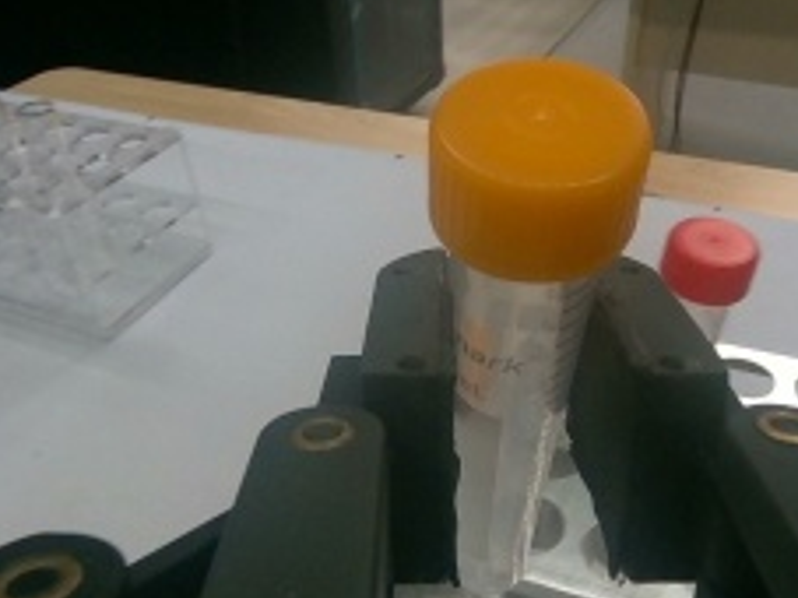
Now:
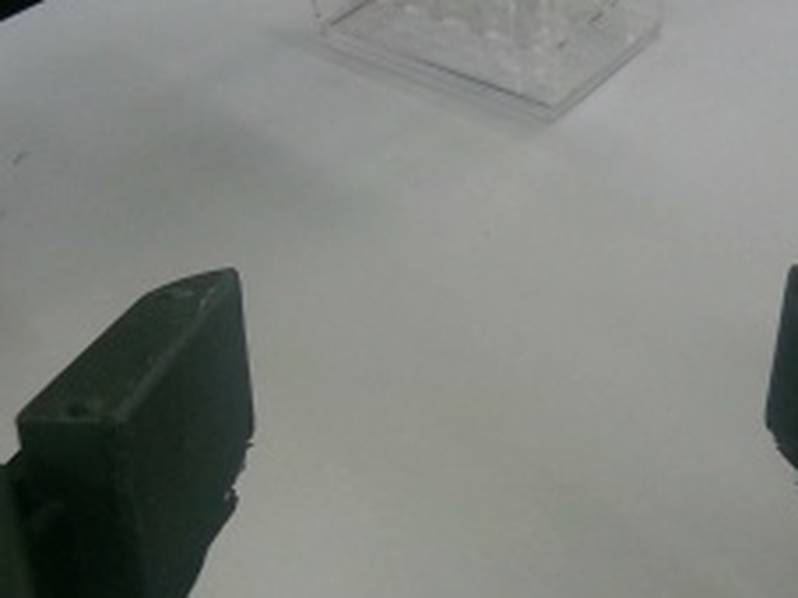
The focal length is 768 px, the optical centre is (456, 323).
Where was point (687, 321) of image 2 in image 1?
[211, 498]
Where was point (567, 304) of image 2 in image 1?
[109, 502]
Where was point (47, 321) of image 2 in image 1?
out of view
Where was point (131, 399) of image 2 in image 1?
on the gripper
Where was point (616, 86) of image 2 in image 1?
[172, 300]
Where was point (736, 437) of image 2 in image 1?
hidden
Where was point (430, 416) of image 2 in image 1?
out of view
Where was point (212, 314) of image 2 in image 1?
on the gripper
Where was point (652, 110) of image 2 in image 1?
[200, 318]
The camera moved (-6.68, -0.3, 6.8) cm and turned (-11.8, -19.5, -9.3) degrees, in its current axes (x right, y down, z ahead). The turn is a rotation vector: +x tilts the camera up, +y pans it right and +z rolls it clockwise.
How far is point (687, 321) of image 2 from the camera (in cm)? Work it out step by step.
In image 1: (211, 498)
Lens distortion: small
Corrected for the turn = (211, 498) rotated by (11.8, 19.5, 9.3) degrees = (472, 313)
Disparity in x = 472 - 687 = -215 px
Pixels from centre = 472 - 456 = 16 px
Depth = (focal length * move right - pixels from centre * move ahead) / disparity = (768 * (-6.68) - 16 * 6.8) / (-215) = (-5130.24 - 108.8) / (-215) = -5239.04 / (-215) = 24.4 cm
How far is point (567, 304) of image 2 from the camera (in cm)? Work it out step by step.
In image 1: (109, 502)
Lens distortion: small
Corrected for the turn = (109, 502) rotated by (11.8, 19.5, 9.3) degrees = (386, 300)
Disparity in x = 386 - 567 = -181 px
Pixels from centre = 386 - 456 = -70 px
Depth = (focal length * move right - pixels from centre * move ahead) / disparity = (768 * (-6.68) - (-70) * 6.8) / (-181) = (-5130.24 - (-476)) / (-181) = -4654.24 / (-181) = 25.7 cm
